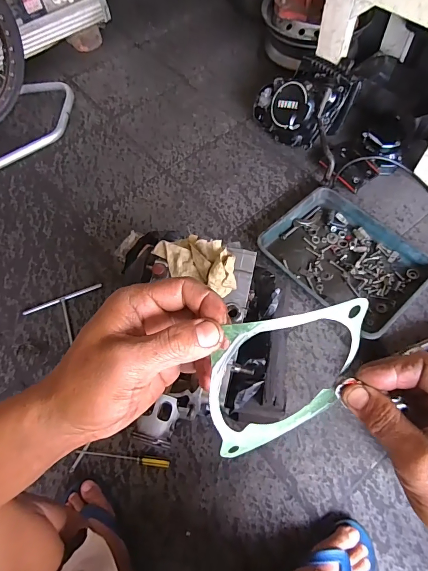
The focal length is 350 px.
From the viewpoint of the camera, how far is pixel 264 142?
3.498 ft

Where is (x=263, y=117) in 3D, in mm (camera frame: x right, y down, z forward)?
(147, -496, 1039)

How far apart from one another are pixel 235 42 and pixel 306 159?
0.61 metres

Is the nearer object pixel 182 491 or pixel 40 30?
pixel 182 491

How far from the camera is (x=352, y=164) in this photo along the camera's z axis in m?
0.96

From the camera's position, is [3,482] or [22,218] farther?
[22,218]

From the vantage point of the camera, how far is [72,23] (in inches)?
48.64

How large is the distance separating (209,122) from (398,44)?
2.180 ft

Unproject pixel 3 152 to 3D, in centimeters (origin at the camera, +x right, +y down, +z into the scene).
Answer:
(-66.7, -42.1, 112.0)

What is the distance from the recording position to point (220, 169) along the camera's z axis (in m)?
1.03

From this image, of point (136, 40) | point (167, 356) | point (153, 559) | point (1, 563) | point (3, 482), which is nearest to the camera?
point (167, 356)

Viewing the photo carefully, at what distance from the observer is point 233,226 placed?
0.94 m

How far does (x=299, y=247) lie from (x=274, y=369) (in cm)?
37.5

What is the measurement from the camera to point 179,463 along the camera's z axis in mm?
687

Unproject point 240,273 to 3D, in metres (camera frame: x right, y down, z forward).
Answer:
(0.041, -0.018, 0.550)

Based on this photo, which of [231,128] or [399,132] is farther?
[231,128]

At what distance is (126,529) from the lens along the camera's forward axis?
0.64 metres

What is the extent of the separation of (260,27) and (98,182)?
34.84 inches

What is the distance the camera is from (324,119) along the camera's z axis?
36.80 inches

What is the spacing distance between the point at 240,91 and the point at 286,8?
26.3cm

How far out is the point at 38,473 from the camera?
23.7cm

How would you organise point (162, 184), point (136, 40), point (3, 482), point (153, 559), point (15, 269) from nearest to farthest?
1. point (3, 482)
2. point (153, 559)
3. point (15, 269)
4. point (162, 184)
5. point (136, 40)

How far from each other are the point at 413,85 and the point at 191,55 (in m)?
0.76
